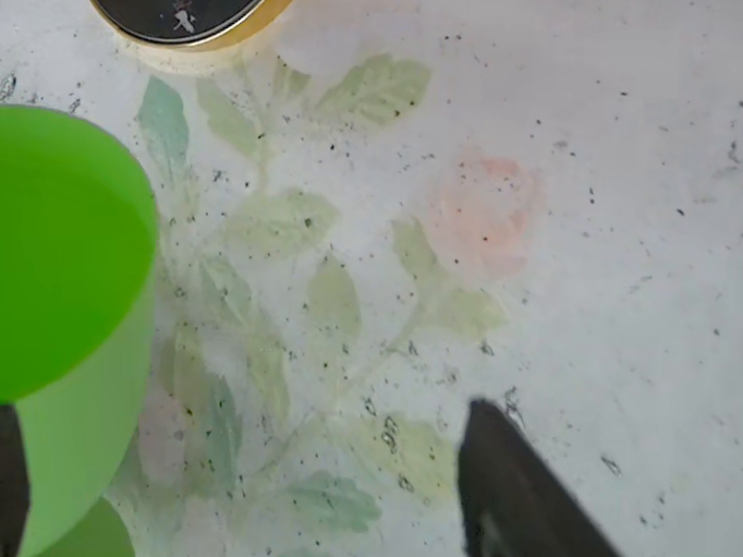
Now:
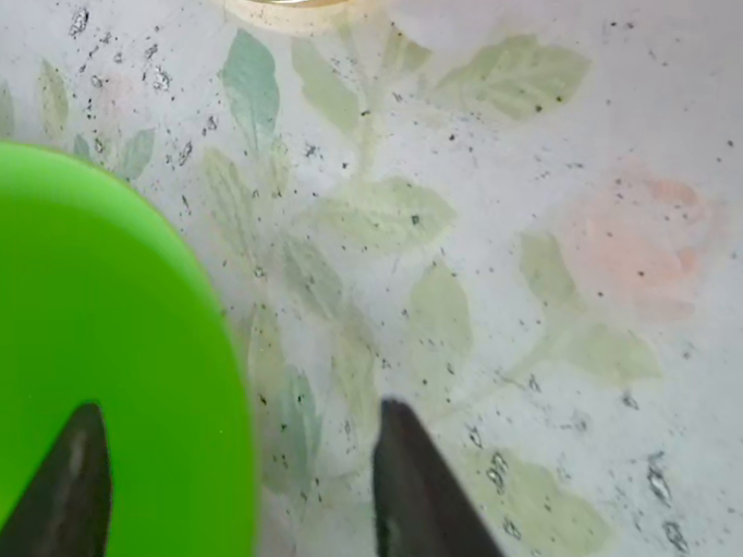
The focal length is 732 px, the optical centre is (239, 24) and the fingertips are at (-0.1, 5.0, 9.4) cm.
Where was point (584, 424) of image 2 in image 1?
[454, 376]
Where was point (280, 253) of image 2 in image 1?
[197, 271]
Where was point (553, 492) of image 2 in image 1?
[435, 441]
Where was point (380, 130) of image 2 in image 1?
[274, 149]
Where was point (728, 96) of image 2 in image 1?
[533, 84]
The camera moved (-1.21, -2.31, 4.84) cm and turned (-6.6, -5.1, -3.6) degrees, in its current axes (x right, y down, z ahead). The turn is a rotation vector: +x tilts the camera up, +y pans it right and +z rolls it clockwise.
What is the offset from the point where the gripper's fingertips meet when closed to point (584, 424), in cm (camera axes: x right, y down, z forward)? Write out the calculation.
Match in image 1: (454, 376)
Lens distortion: small
Without the rotation = (454, 376) rotated by (6.6, 5.1, 3.6) degrees = (495, 300)
Disparity in y = 300 - 424 = -124 px
Pixels from centre = 300 - 24 = 276 px
Depth = (focal length × move down - pixels from centre × move ahead) / disparity = (732 × (-2.31) - 276 × 4.84) / (-124) = (-1690.92 - 1335.84) / (-124) = -3026.76 / (-124) = 24.4 cm
Right of the camera ≈ 11.5 cm
Down from the camera ≈ 12.4 cm
Offset = (right, down, depth) - fingertips = (11.5, 12.4, 24.4) - (-0.1, 5.0, 9.4) = (11.6, 7.4, 15.0) cm
Would closing now pinch that exact spot? no
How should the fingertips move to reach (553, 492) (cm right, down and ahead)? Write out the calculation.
Match in image 1: (435, 441)
Lens distortion: small
Without the rotation = (435, 441) rotated by (6.6, 5.1, 3.6) degrees = (470, 358)
Disparity in y = 358 - 492 = -134 px
Pixels from centre = 358 - 24 = 334 px
Depth = (focal length × move down - pixels from centre × move ahead) / disparity = (732 × (-2.31) - 334 × 4.84) / (-134) = (-1690.92 - 1616.56) / (-134) = -3307.48 / (-134) = 24.7 cm
Right of the camera ≈ 10.6 cm
Down from the camera ≈ 14.7 cm
Offset = (right, down, depth) - fingertips = (10.6, 14.7, 24.7) - (-0.1, 5.0, 9.4) = (10.7, 9.7, 15.3) cm
Would closing now pinch that exact spot? no
